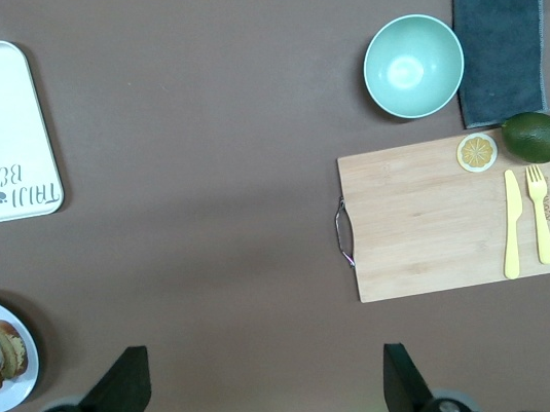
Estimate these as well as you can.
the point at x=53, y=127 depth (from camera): 63.0 centimeters
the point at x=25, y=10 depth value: 59.9 centimeters
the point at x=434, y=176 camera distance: 58.8 centimeters
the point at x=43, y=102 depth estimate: 62.3 centimeters
